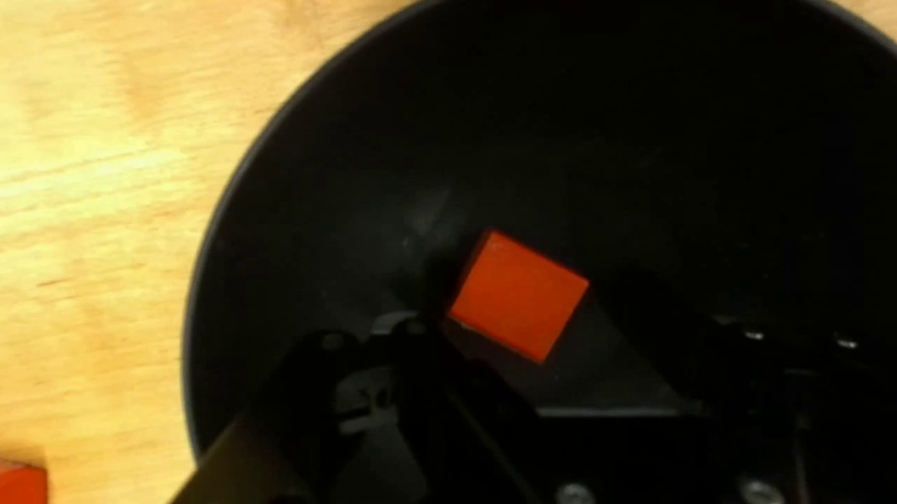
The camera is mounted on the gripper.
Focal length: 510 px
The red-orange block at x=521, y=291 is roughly 0.03 metres across.
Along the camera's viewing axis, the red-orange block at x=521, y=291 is 0.14 metres out.
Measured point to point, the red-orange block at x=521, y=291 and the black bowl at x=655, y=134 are 0.06 metres apart.
